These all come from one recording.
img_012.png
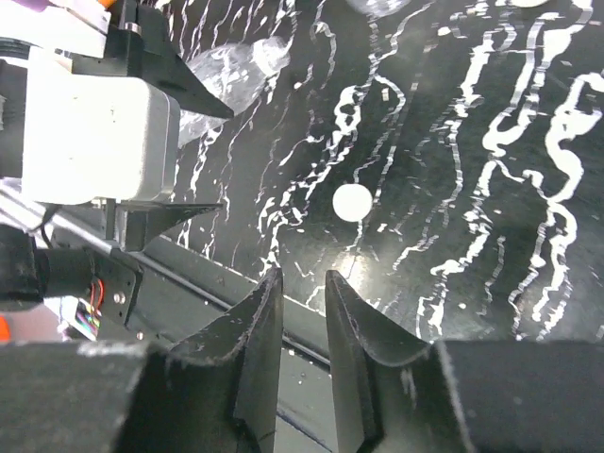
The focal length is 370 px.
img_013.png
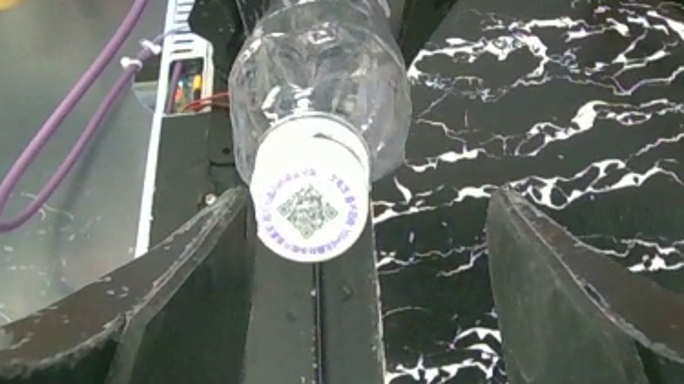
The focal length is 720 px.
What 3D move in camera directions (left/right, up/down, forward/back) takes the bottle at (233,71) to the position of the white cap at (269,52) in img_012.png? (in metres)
right 0.037 metres, up 0.018 metres, back 0.003 metres
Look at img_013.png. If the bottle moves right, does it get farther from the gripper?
no
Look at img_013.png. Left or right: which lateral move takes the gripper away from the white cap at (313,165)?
right
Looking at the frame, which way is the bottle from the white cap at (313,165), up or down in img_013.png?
up
